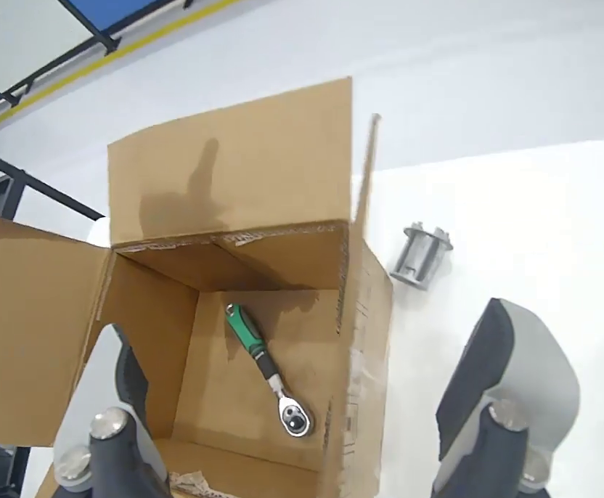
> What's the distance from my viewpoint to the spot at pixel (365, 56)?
About 151.0 centimetres from the camera.
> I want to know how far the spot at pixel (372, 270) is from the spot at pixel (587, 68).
Best guess: 125.5 centimetres.
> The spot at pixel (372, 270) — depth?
About 31.4 centimetres.
